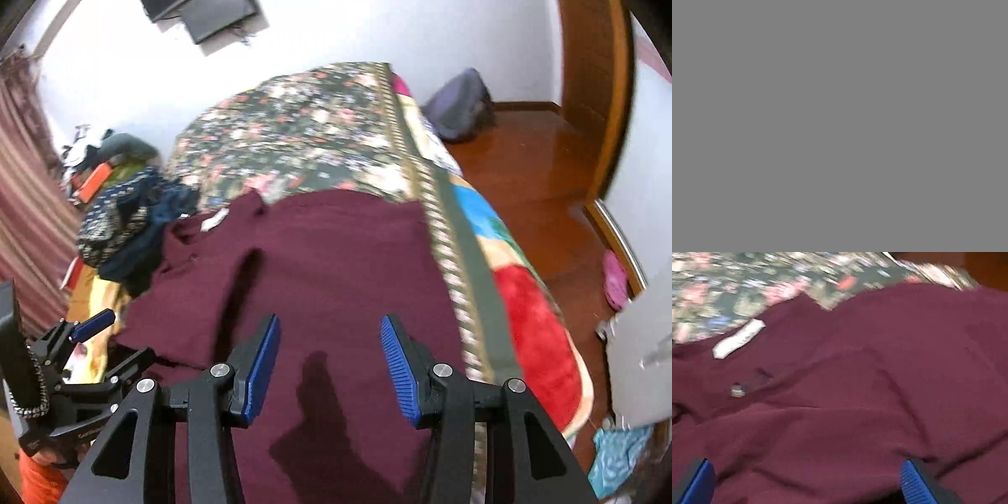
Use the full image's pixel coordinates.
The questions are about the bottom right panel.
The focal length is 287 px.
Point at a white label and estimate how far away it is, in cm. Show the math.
Position in the image: (737, 337)
Endpoints: (713, 356), (763, 322)
Size in the image = sqrt((763 - 713)^2 + (356 - 322)^2) = 60 px
Real size ≈ 7.0 cm
Depth = focal length * real size / size in the image = 287 * 7.0 / 60 = 33.5 cm
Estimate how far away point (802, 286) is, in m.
0.356
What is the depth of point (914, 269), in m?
0.339
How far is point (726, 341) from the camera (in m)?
0.328
